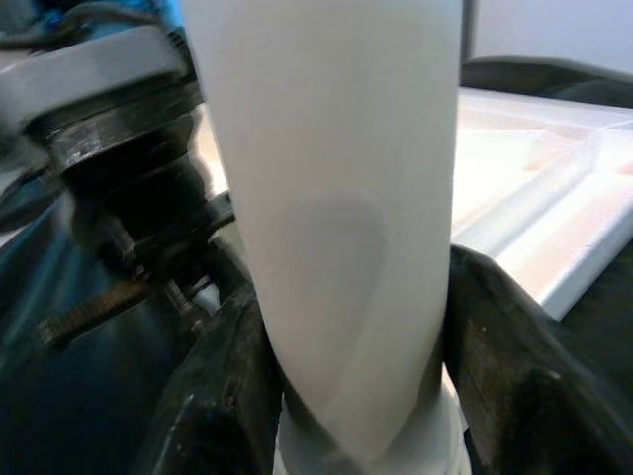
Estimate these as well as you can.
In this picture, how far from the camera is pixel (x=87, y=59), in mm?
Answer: Approx. 97 millimetres.
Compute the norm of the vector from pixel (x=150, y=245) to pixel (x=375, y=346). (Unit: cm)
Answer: Approx. 8.9 centimetres.
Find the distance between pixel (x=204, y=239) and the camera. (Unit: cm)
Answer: Approx. 13.6 centimetres.
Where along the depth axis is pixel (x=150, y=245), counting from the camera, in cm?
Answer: Approx. 12.7 centimetres.
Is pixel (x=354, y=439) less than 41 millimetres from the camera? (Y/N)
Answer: N.
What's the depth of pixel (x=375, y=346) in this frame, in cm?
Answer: Approx. 6.4 centimetres.
